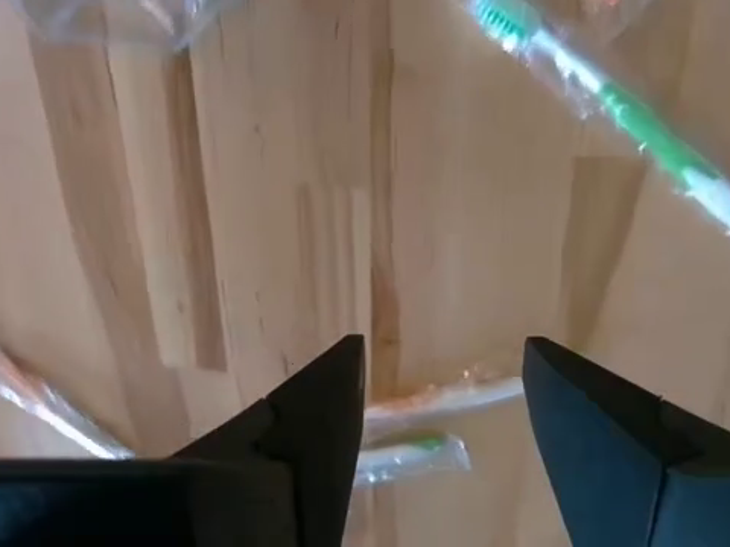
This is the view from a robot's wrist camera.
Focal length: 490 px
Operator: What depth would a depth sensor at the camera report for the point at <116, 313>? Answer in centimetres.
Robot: 29.4 centimetres
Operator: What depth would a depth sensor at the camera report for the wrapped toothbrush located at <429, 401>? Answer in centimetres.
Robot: 26.2 centimetres
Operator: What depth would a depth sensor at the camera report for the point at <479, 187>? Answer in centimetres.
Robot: 22.6 centimetres
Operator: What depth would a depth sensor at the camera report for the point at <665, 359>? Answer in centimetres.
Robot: 23.0 centimetres
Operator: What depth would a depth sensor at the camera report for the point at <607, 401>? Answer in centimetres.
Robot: 7.0 centimetres
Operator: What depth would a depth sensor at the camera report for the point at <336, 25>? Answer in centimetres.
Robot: 21.9 centimetres
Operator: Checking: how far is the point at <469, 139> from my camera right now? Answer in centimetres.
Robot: 22.1 centimetres
